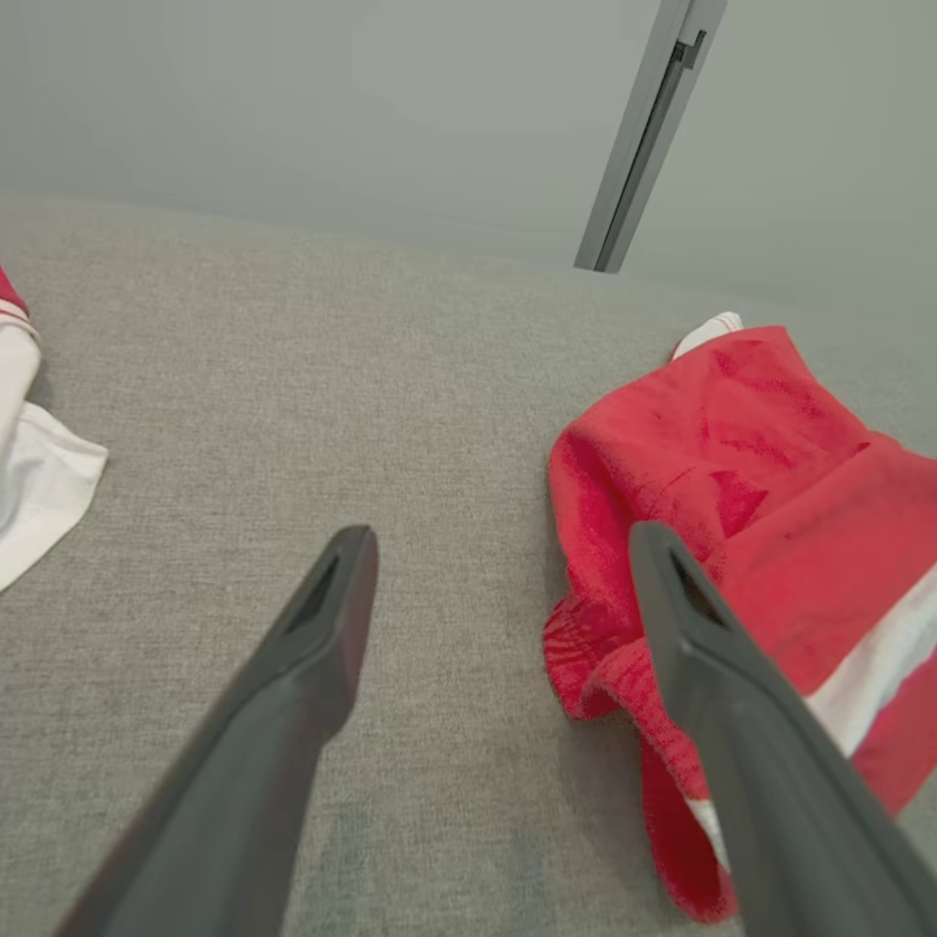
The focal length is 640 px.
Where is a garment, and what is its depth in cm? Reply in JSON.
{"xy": [892, 577], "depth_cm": 19.6}
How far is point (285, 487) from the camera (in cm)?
22.9
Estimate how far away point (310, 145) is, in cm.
60.9
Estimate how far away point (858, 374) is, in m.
0.431
